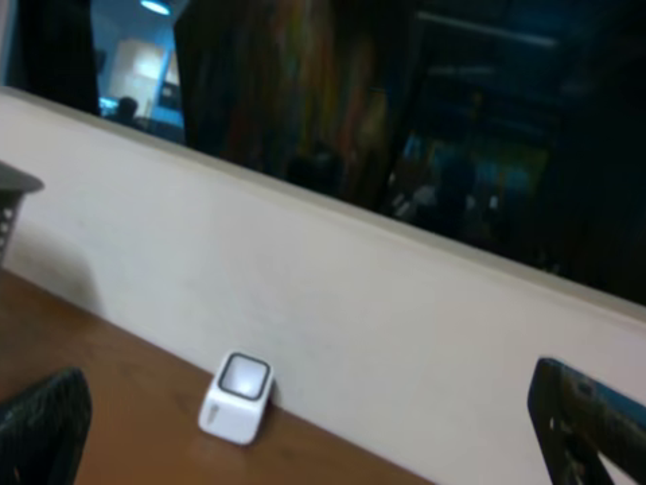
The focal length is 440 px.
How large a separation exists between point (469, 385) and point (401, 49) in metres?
0.554

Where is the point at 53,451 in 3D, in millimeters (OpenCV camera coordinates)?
(-53, 41, 82)

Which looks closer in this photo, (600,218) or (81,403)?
(81,403)

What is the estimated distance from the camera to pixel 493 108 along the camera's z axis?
69.7 centimetres

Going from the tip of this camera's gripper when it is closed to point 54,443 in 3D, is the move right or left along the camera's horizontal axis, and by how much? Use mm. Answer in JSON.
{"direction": "left", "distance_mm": 47}

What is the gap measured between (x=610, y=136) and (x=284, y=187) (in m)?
0.506

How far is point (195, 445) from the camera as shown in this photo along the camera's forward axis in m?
0.627

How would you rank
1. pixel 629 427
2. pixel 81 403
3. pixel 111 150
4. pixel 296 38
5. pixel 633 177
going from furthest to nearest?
1. pixel 111 150
2. pixel 296 38
3. pixel 633 177
4. pixel 81 403
5. pixel 629 427

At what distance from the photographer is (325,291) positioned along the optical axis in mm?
746

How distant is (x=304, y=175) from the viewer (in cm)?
78.0

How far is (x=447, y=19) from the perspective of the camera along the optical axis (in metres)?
0.701

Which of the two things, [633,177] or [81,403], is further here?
[633,177]

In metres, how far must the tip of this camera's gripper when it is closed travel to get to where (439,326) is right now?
0.642

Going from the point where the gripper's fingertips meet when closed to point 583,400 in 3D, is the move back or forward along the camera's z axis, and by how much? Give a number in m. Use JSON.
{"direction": "back", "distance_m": 0.017}

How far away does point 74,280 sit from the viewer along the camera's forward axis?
0.888 metres

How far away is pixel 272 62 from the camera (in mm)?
779

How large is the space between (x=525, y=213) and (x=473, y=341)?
216 mm

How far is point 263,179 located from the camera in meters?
0.772

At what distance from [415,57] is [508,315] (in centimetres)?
43.6

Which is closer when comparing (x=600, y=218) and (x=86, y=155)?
(x=600, y=218)

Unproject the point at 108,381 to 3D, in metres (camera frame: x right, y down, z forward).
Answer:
(-0.351, 0.228, 0.695)

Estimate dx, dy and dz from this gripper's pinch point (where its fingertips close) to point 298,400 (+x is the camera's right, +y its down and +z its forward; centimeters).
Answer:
(-4.0, 24.8, 68.6)

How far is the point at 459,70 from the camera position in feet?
2.313

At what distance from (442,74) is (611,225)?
1.130 ft

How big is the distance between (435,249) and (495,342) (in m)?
0.168

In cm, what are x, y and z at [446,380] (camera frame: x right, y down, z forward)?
(19.6, 22.0, 70.7)

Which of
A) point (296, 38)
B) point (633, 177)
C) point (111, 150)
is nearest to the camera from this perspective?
point (633, 177)
